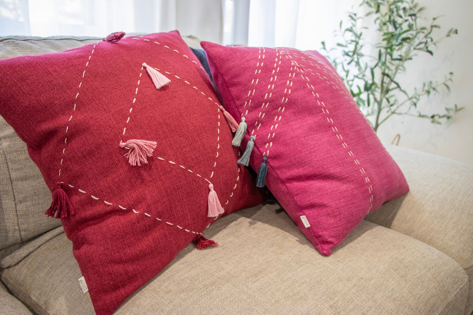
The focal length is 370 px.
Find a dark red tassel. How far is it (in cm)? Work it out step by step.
Position in the image: (60, 204)
Opposite edges: (59, 217), (60, 182)
Span in pixels = sqrt((60 - 59)**2 + (217 - 182)**2) = 35 px
Physical span ~ 5.5 cm
Depth = focal length * physical span / span in pixels = 370 * 5.5 / 35 = 58.1 cm
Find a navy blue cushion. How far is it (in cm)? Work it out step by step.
Position in the image: (203, 62)
Opposite edges: (191, 47), (216, 90)
Span in pixels = sqrt((216 - 191)**2 + (90 - 47)**2) = 50 px
Physical span ~ 11.6 cm
Depth = focal length * physical span / span in pixels = 370 * 11.6 / 50 = 85.8 cm
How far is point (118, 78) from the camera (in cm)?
62.1
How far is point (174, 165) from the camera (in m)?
0.622
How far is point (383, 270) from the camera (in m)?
0.659
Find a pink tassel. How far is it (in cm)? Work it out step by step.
Position in the image: (138, 150)
Opposite edges: (125, 154), (155, 148)
Span in pixels = sqrt((155 - 125)**2 + (154 - 148)**2) = 31 px
Physical span ~ 5.0 cm
Depth = focal length * physical span / span in pixels = 370 * 5.0 / 31 = 59.7 cm
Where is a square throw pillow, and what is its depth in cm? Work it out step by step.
Position in the image: (306, 138)
Opposite edges: (204, 41), (363, 217)
Span in pixels = sqrt((363 - 204)**2 + (217 - 41)**2) = 237 px
Physical span ~ 45.7 cm
Depth = focal length * physical span / span in pixels = 370 * 45.7 / 237 = 71.3 cm
